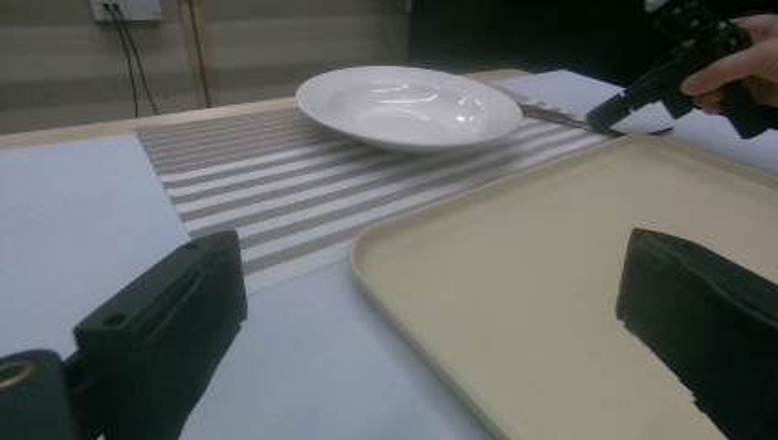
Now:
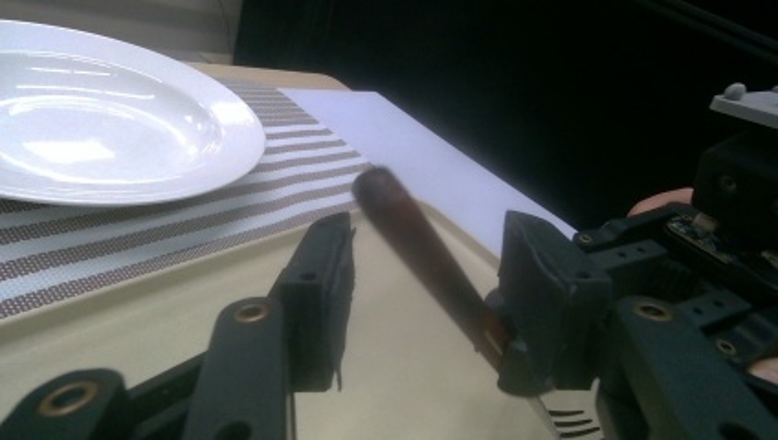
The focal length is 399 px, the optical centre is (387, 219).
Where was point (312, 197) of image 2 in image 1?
[555, 145]
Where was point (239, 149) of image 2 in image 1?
[502, 114]
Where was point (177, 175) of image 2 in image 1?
[468, 137]
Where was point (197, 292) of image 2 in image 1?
[513, 197]
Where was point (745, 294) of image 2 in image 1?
out of view
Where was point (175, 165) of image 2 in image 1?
[461, 134]
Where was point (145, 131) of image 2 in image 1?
[431, 118]
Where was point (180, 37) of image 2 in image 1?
hidden
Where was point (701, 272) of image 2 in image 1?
out of view
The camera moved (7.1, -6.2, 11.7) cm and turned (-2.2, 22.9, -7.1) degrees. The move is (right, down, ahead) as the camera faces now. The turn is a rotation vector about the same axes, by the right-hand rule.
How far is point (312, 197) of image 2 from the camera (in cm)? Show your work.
Same point in image 1: (555, 145)
Lens distortion: small
Corrected for the turn = (555, 145) rotated by (2.2, -22.9, 7.1) degrees = (395, 146)
Shift in x = 395 − 312 = 83 px
Pixels from centre = 395 − 387 = 8 px
Depth = (focal length × move right − pixels from centre × move ahead) ÷ shift = (399 × 7.1 − 8 × 11.7) ÷ 83 = (2832.9 − 93.6) ÷ 83 = 2739.3 ÷ 83 = 33.0 cm
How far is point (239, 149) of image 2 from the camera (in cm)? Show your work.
Same point in image 1: (502, 114)
Lens distortion: small
Corrected for the turn = (502, 114) rotated by (2.2, -22.9, 7.1) degrees = (353, 107)
Shift in x = 353 − 239 = 114 px
Pixels from centre = 353 − 387 = -34 px
Depth = (focal length × move right − pixels from centre × move ahead) ÷ shift = (399 × 7.1 − (-34) × 11.7) ÷ 114 = (2832.9 − (-397.8)) ÷ 114 = 3230.7 ÷ 114 = 28.3 cm
